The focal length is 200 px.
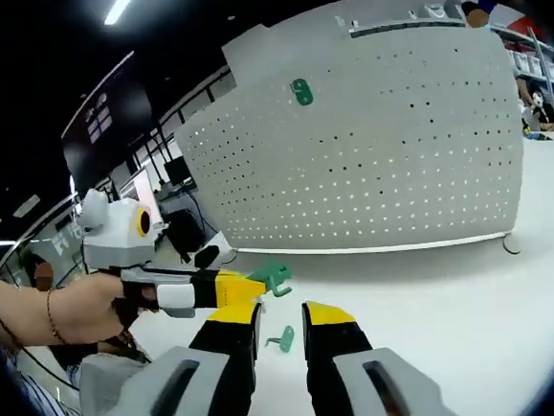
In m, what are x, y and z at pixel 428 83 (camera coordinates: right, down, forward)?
(0.207, -0.170, 0.179)

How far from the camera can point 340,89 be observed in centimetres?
24.6

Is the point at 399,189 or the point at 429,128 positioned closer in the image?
the point at 429,128

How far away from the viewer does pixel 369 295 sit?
10.96 inches

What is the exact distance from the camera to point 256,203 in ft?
1.427

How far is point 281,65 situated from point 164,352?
1.890 feet

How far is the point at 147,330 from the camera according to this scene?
0.363 meters

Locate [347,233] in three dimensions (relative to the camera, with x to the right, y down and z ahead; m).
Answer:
(0.136, 0.049, 0.371)

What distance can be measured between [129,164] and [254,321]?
5489mm

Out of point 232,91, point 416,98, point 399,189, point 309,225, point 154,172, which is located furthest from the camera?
point 154,172

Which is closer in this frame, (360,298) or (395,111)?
(395,111)

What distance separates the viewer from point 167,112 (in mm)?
4024

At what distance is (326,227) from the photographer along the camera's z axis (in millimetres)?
385

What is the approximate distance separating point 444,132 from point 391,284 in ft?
0.822

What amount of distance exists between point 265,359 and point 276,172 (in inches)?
12.68

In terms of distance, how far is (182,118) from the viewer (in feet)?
13.235

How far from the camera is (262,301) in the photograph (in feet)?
1.182

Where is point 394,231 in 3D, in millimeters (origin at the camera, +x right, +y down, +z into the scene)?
(213, 43, 320)

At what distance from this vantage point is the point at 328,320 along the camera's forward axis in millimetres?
81

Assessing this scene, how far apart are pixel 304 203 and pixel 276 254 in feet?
0.560

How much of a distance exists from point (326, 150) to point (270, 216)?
0.194 metres

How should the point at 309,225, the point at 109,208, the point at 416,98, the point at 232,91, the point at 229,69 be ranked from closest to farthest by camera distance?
the point at 109,208 → the point at 416,98 → the point at 232,91 → the point at 309,225 → the point at 229,69
